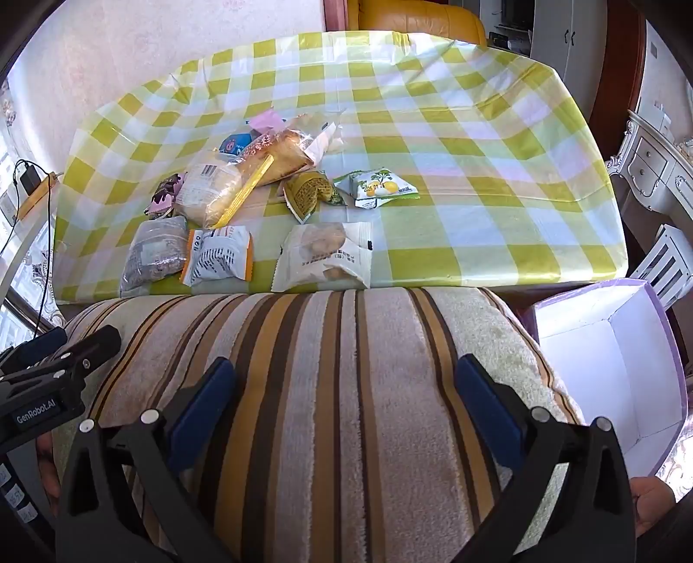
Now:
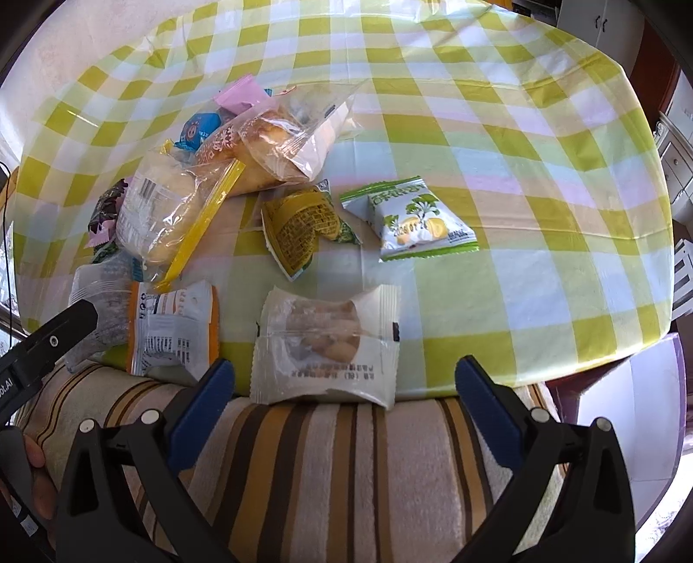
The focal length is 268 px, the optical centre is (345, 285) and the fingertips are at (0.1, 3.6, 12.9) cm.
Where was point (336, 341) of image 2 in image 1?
[331, 243]
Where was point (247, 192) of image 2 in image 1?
[272, 180]
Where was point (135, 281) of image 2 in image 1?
[190, 232]
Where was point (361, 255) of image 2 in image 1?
[347, 211]
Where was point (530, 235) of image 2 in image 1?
[468, 197]
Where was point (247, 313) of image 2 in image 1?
[274, 244]
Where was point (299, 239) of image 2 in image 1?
[308, 195]
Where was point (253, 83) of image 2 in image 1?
[274, 114]
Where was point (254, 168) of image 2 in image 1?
[279, 161]
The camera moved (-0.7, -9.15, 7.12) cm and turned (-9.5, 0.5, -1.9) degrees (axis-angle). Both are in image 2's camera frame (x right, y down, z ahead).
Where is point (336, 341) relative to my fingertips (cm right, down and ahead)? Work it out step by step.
In image 1: (331, 243)
Lens distortion: small
With the camera's turn undone = (331, 243) rotated by (9.5, -0.5, 1.9) degrees = (330, 195)
Disparity in y = 195 - 341 = -146 px
Pixels from centre = 195 - 285 = -90 px
Depth = (focal length · move down - pixels from centre · move ahead) / disparity = (268 · (-9.15) - (-90) · 7.12) / (-146) = (-2452.2 - (-640.8)) / (-146) = -1811.4 / (-146) = 12.4 cm
Right of the camera = (x - centre x) · depth / focal length = (336 - 345) · 12.4 / 268 = -0.4 cm
Down from the camera = (y - centre y) · depth / focal length = (341 - 285) · 12.4 / 268 = 2.6 cm
Offset = (right, down, depth) - fingertips = (-0.4, 2.6, 12.4) - (0.1, 3.6, 12.9) = (-0.5, -1.0, -0.5) cm
Is that point where the fingertips would close? maybe
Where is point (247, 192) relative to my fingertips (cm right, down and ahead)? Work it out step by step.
In image 1: (272, 180)
Lens distortion: too large to triangulate
Depth ≈ 16.4 cm
Right of the camera ≈ -6.6 cm
Down from the camera ≈ -6.3 cm
Offset = (right, down, depth) - fingertips = (-6.6, -6.3, 16.4) - (0.1, 3.6, 12.9) = (-6.7, -9.9, 3.5) cm
Is that point where the fingertips would close? no
